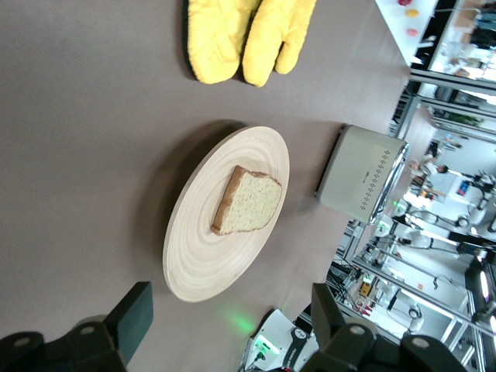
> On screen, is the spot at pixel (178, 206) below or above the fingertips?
above
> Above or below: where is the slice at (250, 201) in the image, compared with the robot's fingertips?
above
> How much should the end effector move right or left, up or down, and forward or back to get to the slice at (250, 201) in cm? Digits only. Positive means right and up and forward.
[1, 1, 35]
